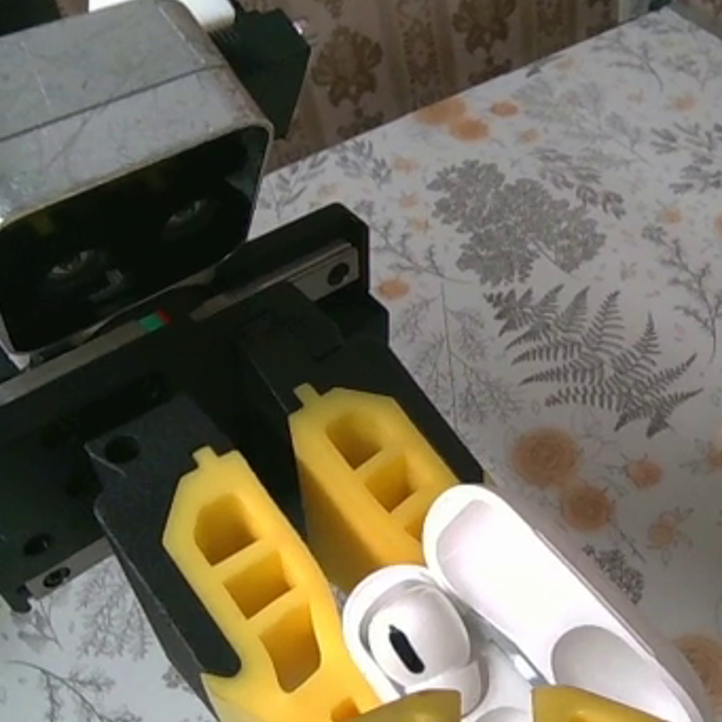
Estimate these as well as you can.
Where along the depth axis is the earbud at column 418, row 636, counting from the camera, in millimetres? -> Approx. 129 millimetres.
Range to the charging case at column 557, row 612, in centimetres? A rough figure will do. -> Approx. 13 centimetres.
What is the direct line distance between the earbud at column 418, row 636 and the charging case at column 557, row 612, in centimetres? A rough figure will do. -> Approx. 2 centimetres.
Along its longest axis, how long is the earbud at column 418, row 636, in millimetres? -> Approx. 23 millimetres.
